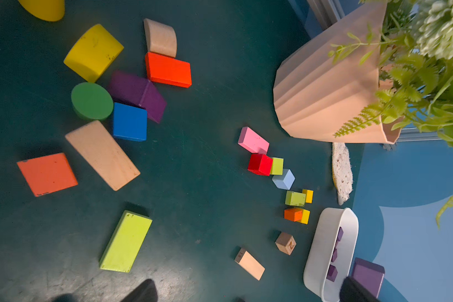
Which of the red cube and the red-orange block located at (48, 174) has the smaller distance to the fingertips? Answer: the red-orange block
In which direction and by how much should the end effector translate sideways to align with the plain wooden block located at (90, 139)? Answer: 14.3 cm left
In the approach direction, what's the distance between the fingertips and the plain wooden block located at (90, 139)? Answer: 10.3 cm
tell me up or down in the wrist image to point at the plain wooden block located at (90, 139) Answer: up
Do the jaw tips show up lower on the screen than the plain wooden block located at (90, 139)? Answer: yes
